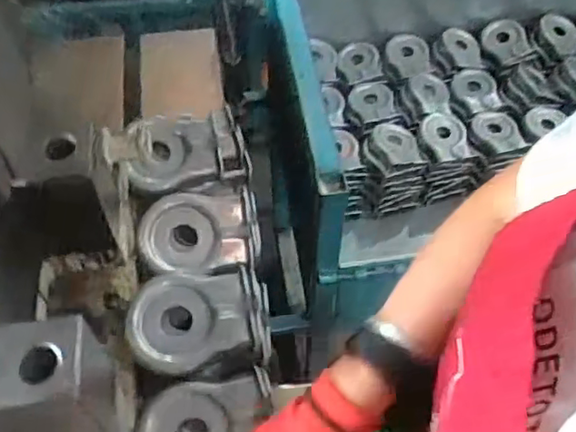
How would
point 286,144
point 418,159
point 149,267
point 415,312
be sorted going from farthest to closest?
point 286,144 → point 418,159 → point 149,267 → point 415,312

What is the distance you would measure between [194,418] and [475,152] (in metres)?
0.754

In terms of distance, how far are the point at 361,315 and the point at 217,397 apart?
58.7 centimetres

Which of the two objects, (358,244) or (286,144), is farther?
(286,144)

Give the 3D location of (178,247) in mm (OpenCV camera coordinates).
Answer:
(-118, 34, 666)

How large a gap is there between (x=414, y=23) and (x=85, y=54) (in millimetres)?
629

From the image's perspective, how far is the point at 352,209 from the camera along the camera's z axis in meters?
1.154

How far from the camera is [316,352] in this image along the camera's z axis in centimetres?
110.7

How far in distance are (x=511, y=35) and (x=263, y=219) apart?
725mm

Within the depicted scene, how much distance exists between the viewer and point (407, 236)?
116.9 cm

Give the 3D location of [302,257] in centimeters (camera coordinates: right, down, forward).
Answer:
(3.7, 11.0, 164.1)

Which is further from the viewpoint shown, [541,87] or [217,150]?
[541,87]

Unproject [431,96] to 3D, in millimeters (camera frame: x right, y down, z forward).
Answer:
(276, -230, 1188)

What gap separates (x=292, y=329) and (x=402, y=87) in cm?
51.0

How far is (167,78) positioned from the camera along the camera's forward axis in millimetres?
1021

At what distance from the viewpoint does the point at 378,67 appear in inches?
47.59

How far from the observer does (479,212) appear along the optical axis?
437 millimetres

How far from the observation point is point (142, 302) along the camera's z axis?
1.920ft

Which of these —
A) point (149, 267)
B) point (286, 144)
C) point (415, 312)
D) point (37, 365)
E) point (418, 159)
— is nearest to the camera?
point (37, 365)

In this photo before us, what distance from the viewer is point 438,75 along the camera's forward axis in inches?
47.10

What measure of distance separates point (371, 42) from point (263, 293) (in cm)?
74.5

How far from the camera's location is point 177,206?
0.658 meters

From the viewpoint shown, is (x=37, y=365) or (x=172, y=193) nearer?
(x=37, y=365)
